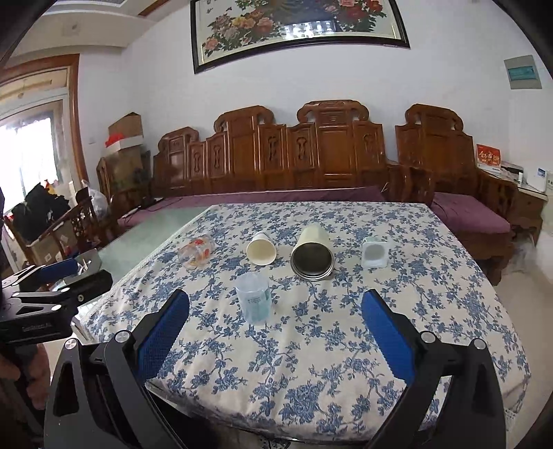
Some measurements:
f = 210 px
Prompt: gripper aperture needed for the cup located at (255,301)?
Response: 0.055 m

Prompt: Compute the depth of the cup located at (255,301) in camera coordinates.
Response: 0.331 m

